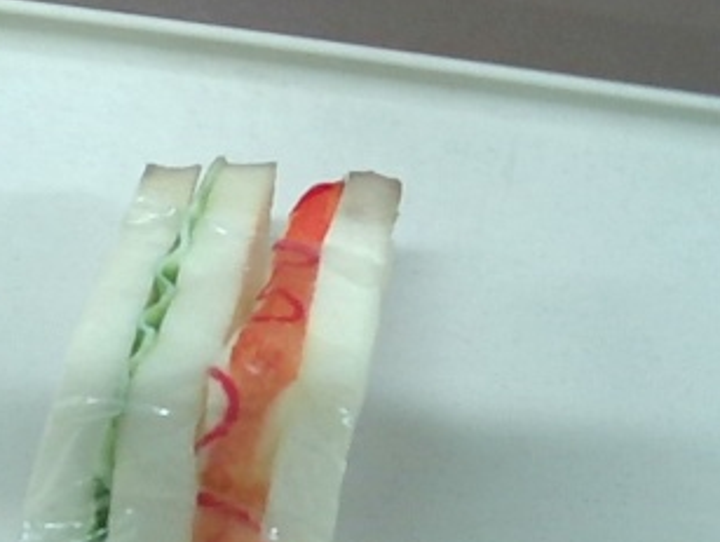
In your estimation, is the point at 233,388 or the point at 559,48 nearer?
the point at 233,388

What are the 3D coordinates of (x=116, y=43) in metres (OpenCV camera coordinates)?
(-0.060, -0.056, 0.225)

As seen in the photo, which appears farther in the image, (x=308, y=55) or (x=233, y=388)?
(x=308, y=55)

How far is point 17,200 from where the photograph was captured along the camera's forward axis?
220 millimetres

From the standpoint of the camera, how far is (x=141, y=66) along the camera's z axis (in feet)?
0.741

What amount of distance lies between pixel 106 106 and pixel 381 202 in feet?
0.322

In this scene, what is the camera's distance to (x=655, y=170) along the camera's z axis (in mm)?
251

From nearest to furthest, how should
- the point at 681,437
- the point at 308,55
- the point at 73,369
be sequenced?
1. the point at 73,369
2. the point at 308,55
3. the point at 681,437

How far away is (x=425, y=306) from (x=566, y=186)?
0.048 meters

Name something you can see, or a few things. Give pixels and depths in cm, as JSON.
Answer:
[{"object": "sandwich", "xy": [198, 470], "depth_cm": 12.1}, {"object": "tray", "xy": [655, 378], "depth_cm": 25.1}]

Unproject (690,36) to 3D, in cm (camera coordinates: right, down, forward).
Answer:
(8.3, -5.9, 25.3)

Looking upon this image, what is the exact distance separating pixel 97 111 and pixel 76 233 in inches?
1.20

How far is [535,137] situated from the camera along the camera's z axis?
0.245 m

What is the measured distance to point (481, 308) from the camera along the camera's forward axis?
0.796ft

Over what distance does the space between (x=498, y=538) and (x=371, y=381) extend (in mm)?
55

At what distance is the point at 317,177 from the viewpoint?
23.5 centimetres

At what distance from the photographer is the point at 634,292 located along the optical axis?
25.0 cm

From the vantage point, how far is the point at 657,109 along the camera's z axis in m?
0.250
